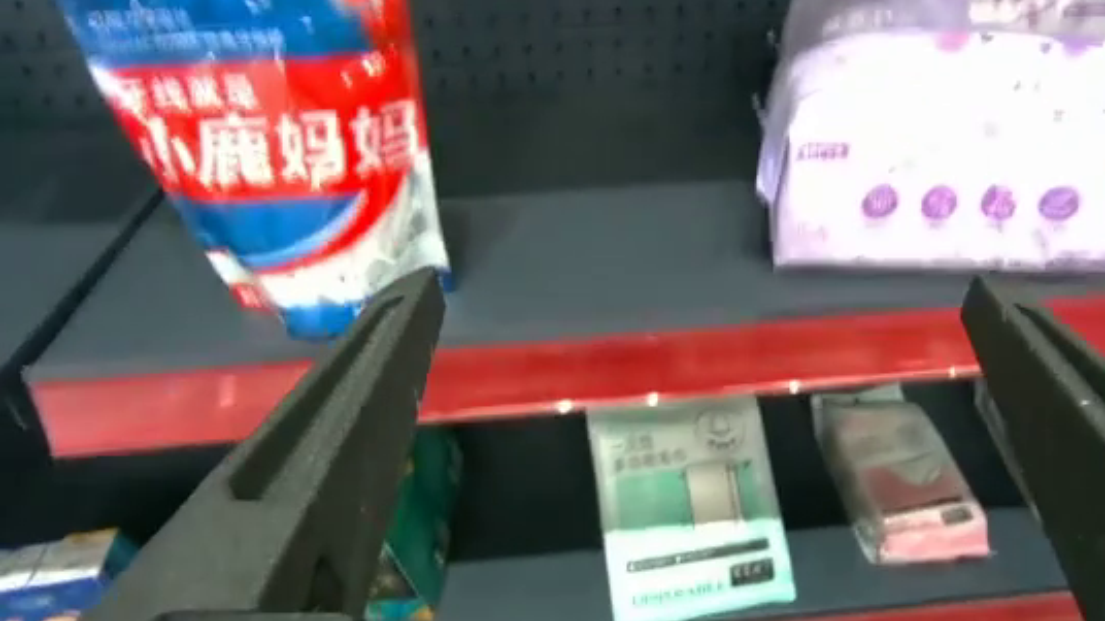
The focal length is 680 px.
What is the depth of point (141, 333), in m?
0.351
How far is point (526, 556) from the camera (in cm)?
65.8
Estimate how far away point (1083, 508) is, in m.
0.091
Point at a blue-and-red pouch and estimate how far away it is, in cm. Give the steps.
Location: (266, 141)
Endpoints: (136, 148), (421, 104)
Apparent size = sqrt((421 - 136)^2 + (148 - 104)^2) = 288 px
Real size ≈ 13.2 cm
Distance from the camera = focal length * real size / apparent size = 680 * 13.2 / 288 = 31.2 cm
